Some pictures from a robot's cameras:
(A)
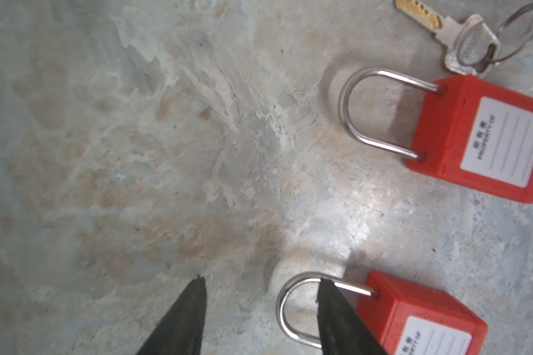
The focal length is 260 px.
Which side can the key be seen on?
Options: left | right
right

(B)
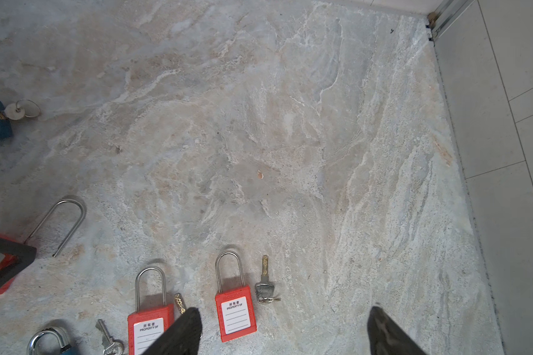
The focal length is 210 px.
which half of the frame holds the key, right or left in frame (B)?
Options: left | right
left

